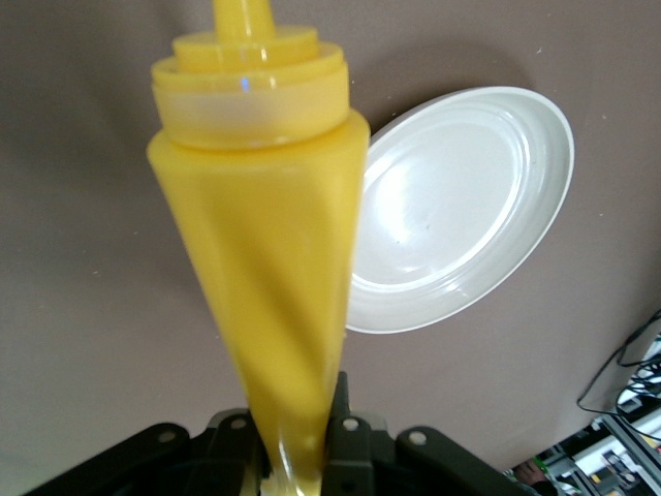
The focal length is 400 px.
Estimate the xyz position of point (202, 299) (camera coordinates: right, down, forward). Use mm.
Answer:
(-88, 33, 269)

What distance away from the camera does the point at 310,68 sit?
160 mm

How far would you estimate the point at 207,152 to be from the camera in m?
0.072

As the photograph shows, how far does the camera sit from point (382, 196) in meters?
0.258

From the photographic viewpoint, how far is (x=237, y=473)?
9.0 centimetres

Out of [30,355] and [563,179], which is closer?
[30,355]

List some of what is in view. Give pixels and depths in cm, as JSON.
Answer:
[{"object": "bottle", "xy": [269, 258], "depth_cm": 7.6}]

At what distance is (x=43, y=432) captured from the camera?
295 millimetres

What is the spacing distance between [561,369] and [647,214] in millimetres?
326

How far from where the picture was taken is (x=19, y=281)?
0.213 m

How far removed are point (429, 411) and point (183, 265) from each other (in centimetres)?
43.3

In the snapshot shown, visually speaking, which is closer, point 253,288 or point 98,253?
point 253,288

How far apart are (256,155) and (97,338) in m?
0.244

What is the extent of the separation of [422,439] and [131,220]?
7.22 inches

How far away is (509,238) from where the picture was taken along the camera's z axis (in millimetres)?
324

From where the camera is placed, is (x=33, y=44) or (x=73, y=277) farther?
(x=73, y=277)

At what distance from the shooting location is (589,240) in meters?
0.405

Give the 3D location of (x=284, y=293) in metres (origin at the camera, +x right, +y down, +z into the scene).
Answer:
(-0.010, 0.009, 0.080)
